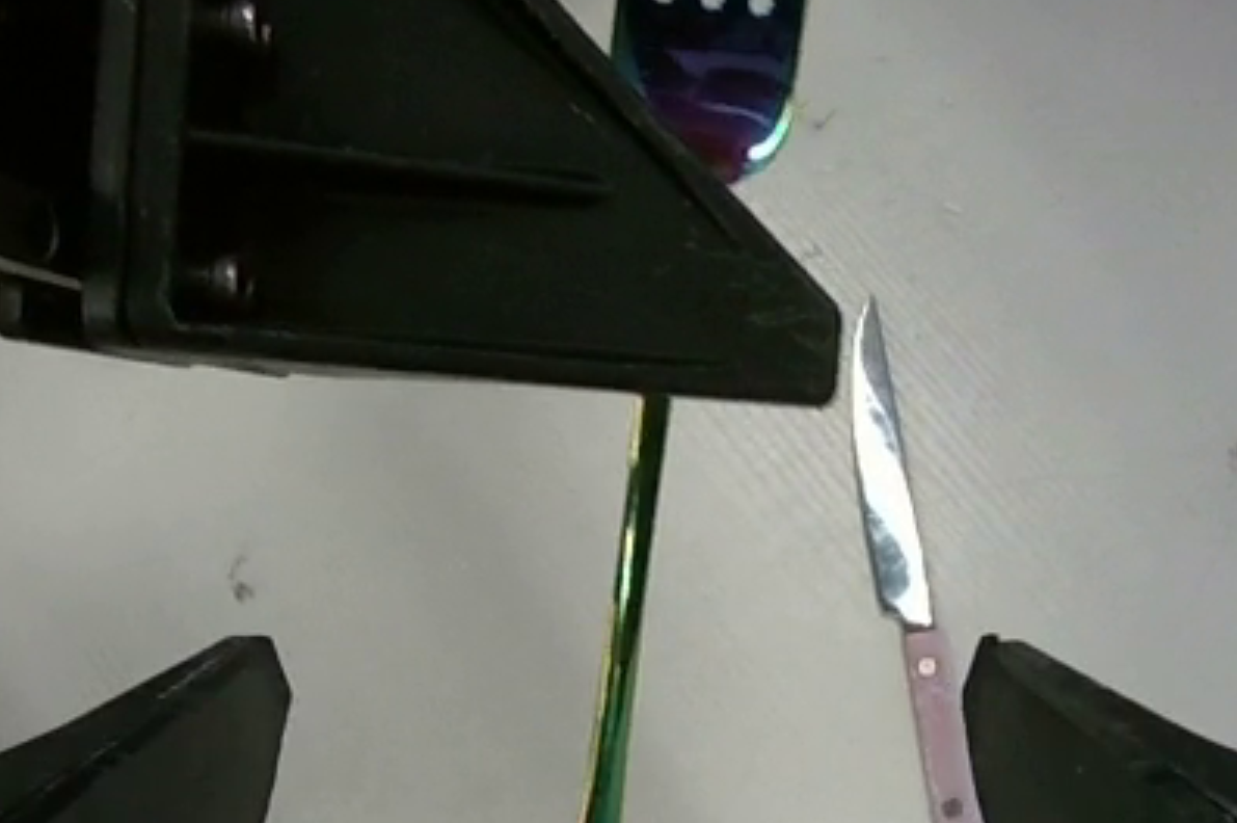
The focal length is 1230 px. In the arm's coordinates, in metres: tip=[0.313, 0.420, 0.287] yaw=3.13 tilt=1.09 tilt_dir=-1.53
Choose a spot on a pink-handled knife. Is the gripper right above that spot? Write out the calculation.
Pink-handled knife: pixel (892, 531)
Spot straight below the gripper: (723, 742)
Gap right in the picture ≈ 0.061 m
Gap up in the picture ≈ 0.071 m
Picture right, in the arm's axes = (cos(yaw), sin(yaw)) = (cos(3.13), sin(3.13)) = (-1.000, 0.012)
Picture up, in the arm's axes = (-sin(yaw), cos(yaw)) = (-0.012, -1.000)
Move = gap right × picture right + gap up × picture up = 0.061 × (-1.000, 0.012) + 0.071 × (-0.012, -1.000) = (-0.062, -0.070) m
New position = tip + move = (0.313, 0.420) + (-0.062, -0.070) = (0.251, 0.350) m
Distance to move = √((-0.062)² + (-0.070)²) = 0.094 m
Lined up (within 0.02 m)? 0.094 ≥ 0.02, so no
